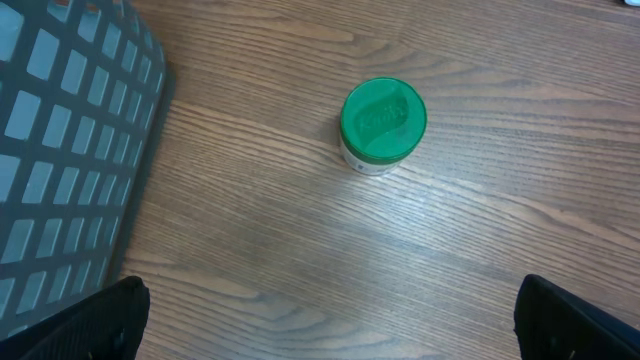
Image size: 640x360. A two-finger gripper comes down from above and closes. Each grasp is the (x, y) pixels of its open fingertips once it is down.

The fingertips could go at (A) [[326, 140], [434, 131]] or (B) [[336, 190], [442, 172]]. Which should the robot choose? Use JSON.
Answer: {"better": "A", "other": "slips"}

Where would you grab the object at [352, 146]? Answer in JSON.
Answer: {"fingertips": [[331, 112], [428, 147]]}

